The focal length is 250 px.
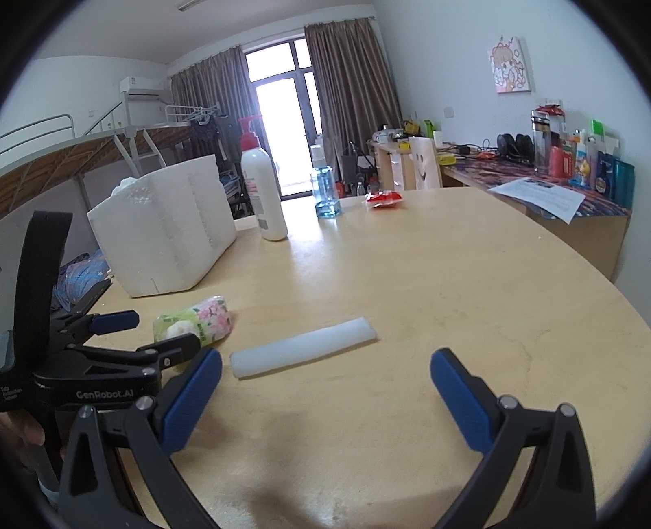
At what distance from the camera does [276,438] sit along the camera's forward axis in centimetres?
12.3

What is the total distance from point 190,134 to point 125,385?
3.641 metres

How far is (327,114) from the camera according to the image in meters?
2.918

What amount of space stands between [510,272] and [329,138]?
351.2cm

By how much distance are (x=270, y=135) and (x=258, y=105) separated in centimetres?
53.7

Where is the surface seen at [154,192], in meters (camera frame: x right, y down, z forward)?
(-0.199, -0.099, 0.226)

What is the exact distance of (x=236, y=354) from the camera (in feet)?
0.557

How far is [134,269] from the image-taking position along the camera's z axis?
0.284 meters

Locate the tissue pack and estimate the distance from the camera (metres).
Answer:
[195,322], 0.188 metres

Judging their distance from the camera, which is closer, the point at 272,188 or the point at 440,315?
the point at 440,315

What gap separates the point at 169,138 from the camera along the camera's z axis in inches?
92.57

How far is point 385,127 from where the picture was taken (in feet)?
9.026

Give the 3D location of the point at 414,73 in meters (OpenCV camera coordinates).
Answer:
(0.935, -2.157, 1.849)

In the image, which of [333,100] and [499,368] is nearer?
[499,368]

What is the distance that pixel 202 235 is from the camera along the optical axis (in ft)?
1.057

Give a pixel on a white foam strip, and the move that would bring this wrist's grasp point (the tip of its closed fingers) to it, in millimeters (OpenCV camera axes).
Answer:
[303,348], offset (-17, 14, 43)

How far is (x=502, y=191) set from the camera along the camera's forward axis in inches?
16.57

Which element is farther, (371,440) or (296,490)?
(371,440)

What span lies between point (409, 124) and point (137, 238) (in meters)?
2.821
